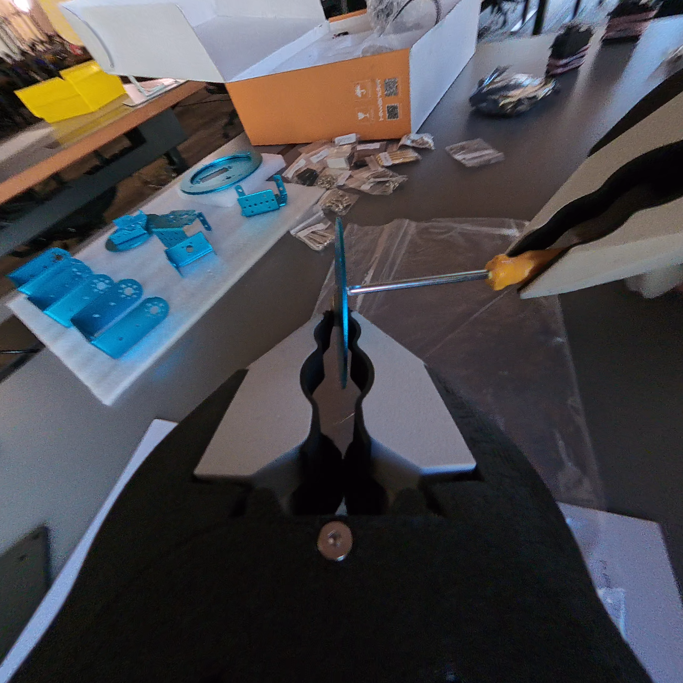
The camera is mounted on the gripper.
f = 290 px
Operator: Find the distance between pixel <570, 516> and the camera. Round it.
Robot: Estimated at 5 in.
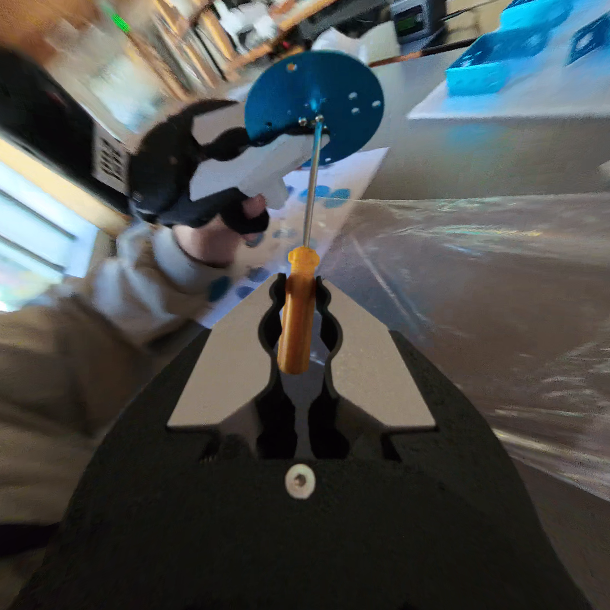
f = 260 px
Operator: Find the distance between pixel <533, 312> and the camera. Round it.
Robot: Estimated at 6 in.
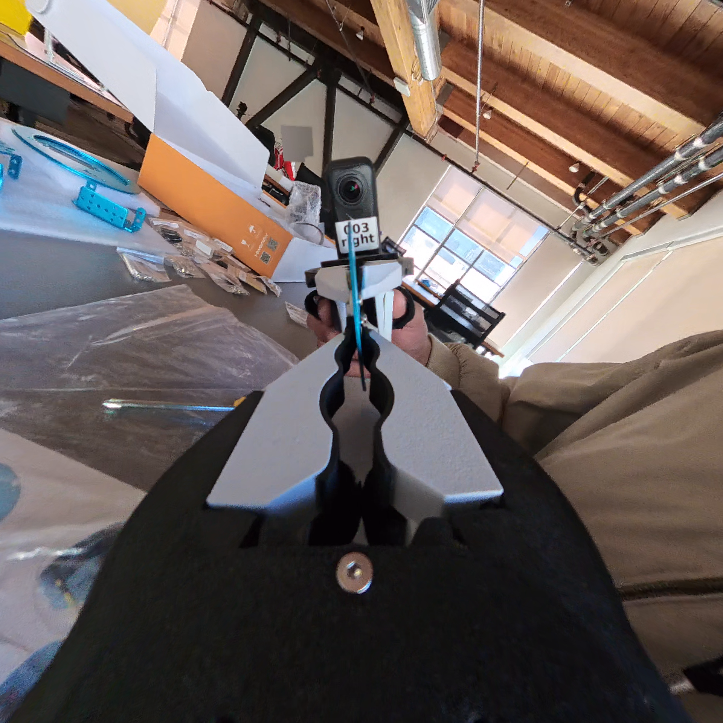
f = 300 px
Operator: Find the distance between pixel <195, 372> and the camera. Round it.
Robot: Estimated at 10 in.
